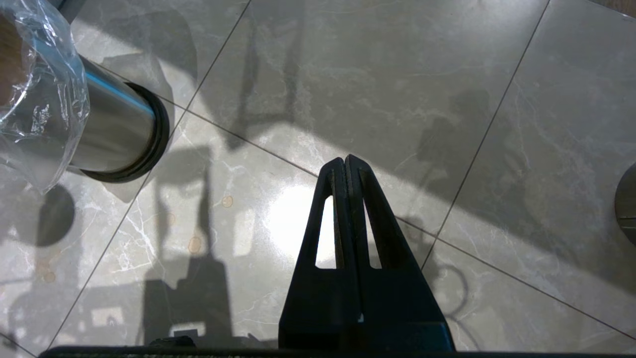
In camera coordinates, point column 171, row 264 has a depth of 658 millimetres.
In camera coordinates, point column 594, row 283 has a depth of 594 millimetres.
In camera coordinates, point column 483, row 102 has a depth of 652 millimetres.
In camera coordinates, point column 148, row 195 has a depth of 682 millimetres.
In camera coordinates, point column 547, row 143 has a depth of 633 millimetres.
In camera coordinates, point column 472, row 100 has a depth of 654 millimetres.
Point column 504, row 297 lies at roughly 600 millimetres from the camera.
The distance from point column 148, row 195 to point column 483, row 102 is 728 millimetres.
